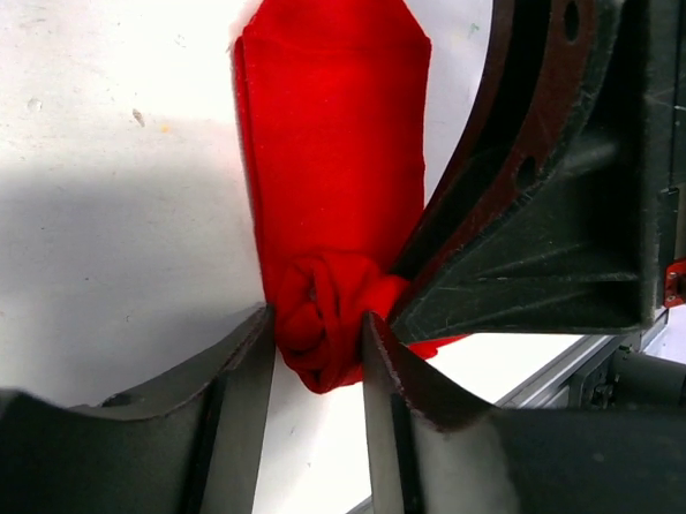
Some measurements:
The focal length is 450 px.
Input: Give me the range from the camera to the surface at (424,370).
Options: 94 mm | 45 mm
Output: 94 mm
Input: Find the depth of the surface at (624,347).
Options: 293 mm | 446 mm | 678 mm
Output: 446 mm
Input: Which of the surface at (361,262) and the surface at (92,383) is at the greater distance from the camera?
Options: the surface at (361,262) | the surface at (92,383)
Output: the surface at (361,262)
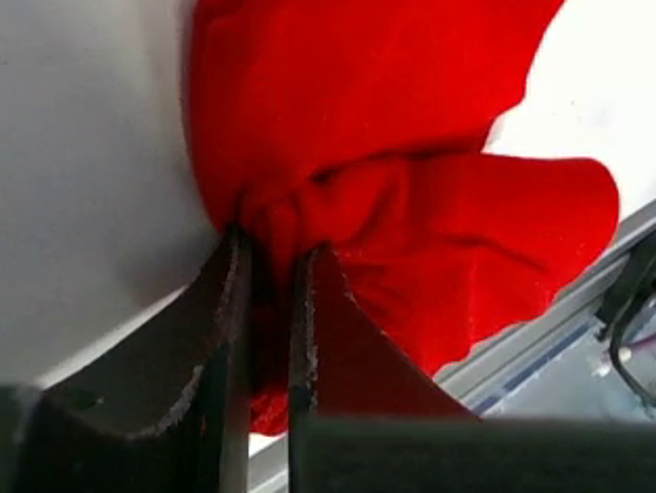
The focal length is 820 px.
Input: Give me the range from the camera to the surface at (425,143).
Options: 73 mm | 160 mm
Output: 160 mm
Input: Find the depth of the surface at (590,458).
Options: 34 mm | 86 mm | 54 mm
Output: 34 mm
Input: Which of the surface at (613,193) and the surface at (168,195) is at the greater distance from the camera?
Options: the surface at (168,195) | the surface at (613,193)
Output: the surface at (613,193)
